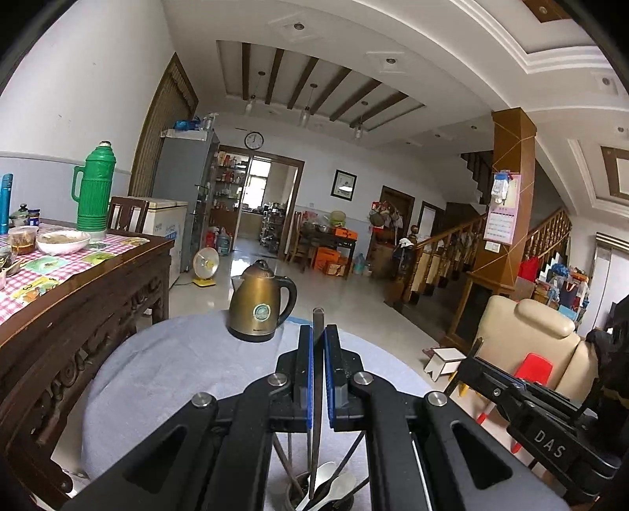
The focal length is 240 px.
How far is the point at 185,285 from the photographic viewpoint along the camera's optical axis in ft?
7.876

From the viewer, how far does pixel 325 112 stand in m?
3.493

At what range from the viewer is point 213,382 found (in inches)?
18.41

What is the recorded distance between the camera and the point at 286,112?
361.4 cm

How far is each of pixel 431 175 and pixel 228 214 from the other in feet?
15.901

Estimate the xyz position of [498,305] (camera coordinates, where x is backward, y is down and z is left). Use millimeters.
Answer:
(-1501, 286, -1483)

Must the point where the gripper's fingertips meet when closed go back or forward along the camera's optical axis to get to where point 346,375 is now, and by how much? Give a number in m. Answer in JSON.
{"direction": "back", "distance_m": 0.049}

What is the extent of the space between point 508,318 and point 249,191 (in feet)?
15.837

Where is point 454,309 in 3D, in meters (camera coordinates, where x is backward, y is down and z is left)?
(-2.646, 0.511, -1.779)

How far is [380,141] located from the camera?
404.7 centimetres

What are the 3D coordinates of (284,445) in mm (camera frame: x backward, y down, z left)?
(-350, 319, 53)

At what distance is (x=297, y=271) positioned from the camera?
4.200 meters

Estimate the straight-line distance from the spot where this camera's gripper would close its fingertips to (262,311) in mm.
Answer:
570

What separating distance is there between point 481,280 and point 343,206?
11.450 feet

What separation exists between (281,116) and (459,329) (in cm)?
442.6

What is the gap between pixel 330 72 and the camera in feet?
7.246

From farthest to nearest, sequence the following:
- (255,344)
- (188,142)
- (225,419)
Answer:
(188,142)
(255,344)
(225,419)

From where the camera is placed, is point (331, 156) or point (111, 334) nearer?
point (111, 334)

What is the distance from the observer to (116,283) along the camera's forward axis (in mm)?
445

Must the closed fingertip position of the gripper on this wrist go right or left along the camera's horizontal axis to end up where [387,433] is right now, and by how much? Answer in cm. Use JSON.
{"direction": "right", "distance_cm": 2.1}

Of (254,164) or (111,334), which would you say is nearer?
(111,334)

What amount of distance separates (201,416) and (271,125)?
504.2 cm

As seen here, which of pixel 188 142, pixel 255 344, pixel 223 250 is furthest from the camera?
pixel 223 250

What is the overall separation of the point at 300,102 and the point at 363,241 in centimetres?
315.9

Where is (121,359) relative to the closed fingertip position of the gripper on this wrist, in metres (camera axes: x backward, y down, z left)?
(-0.278, 0.179, 0.457)

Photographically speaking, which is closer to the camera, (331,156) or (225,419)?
(225,419)

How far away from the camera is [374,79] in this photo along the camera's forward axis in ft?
7.085
